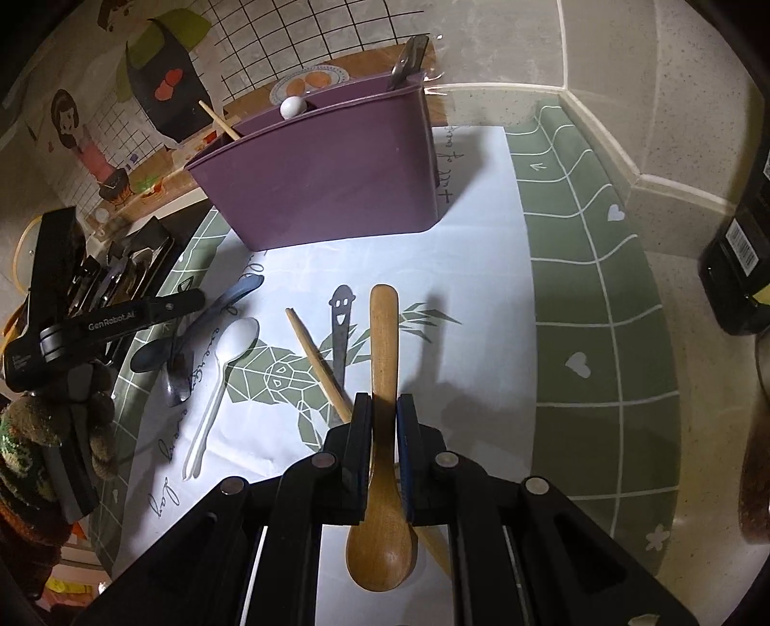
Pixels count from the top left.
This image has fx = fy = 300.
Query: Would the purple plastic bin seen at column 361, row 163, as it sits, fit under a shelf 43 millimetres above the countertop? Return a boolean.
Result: False
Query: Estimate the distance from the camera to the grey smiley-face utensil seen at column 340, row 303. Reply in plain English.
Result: The camera sees the grey smiley-face utensil seen at column 340, row 303 at a depth of 197 millimetres.
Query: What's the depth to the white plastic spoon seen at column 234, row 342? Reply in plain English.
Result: The distance between the camera and the white plastic spoon seen at column 234, row 342 comes out to 197 millimetres.
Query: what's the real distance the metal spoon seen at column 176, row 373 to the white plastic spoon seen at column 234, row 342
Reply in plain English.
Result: The metal spoon seen at column 176, row 373 and the white plastic spoon seen at column 234, row 342 sit about 77 millimetres from each other.
